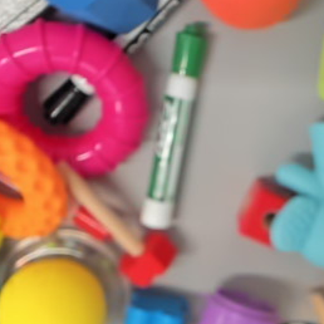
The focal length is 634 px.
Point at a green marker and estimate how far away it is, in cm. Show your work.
Location: (171, 128)
Endpoints: (154, 228), (195, 22)
Size in the image = √((195 - 154)² + (228 - 22)²) = 210 px
True size ≈ 12.5 cm
Distance from the camera = focal length × true size / size in the image = 634 × 12.5 / 210 = 37.7 cm
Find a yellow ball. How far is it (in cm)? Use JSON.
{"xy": [50, 308], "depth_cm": 36.3}
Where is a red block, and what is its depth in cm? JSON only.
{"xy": [260, 211], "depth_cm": 37.9}
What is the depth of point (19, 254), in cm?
40.6
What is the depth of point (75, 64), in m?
0.341
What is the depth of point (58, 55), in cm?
33.5
